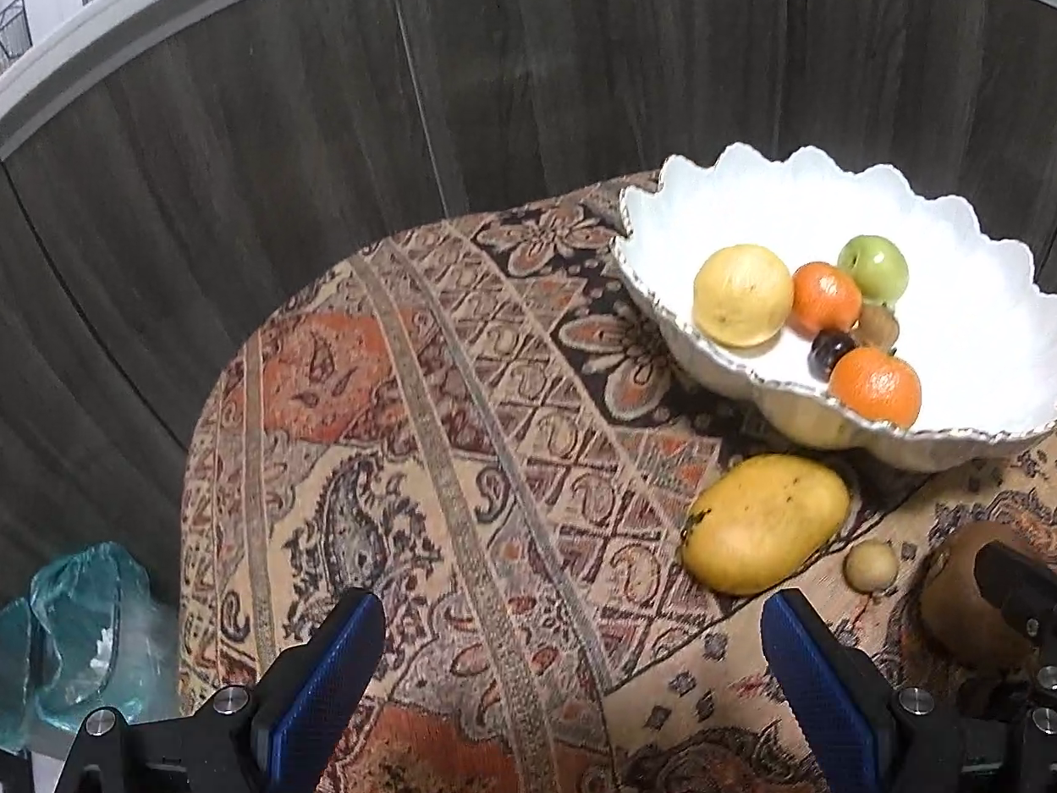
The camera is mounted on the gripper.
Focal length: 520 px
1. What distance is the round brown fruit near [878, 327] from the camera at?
The round brown fruit near [878, 327] has a depth from the camera of 253 mm.
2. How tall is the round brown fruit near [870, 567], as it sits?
In this pose, the height of the round brown fruit near [870, 567] is 18 mm.
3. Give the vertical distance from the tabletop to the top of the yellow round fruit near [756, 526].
The top of the yellow round fruit near [756, 526] is 32 mm above the tabletop.
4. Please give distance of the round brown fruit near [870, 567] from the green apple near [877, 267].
From the round brown fruit near [870, 567] to the green apple near [877, 267] it is 186 mm.
